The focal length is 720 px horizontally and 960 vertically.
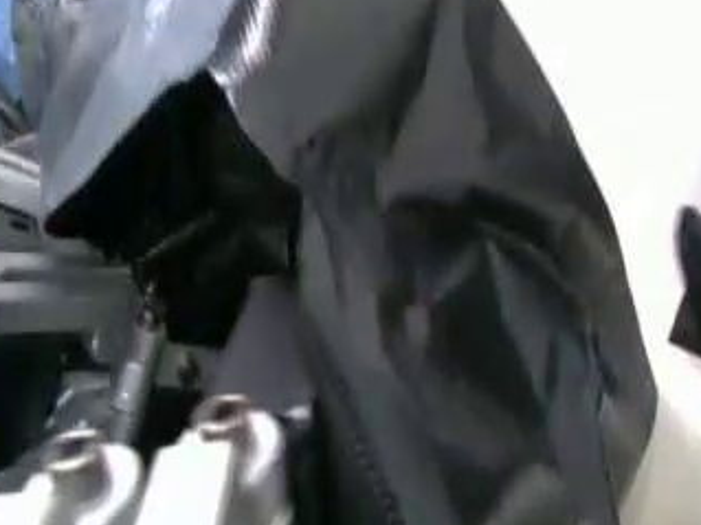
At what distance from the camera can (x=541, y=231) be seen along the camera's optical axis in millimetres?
126

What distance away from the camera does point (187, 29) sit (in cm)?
12.8

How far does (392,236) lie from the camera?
0.114 metres

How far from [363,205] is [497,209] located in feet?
0.082

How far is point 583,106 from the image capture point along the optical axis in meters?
0.516

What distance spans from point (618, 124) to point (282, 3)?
43.2cm

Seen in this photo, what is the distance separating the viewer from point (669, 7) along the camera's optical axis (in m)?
0.442

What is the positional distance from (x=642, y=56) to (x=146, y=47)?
0.412 m

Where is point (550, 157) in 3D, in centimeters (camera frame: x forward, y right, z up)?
(12.9, 3.7, 1.5)

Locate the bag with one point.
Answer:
(442, 361)

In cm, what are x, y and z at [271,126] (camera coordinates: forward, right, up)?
(11.0, -1.2, 1.5)

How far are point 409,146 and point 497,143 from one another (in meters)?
0.017

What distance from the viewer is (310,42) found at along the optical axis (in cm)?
11.5

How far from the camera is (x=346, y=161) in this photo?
0.113 meters

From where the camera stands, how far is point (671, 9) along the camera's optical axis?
1.452 ft
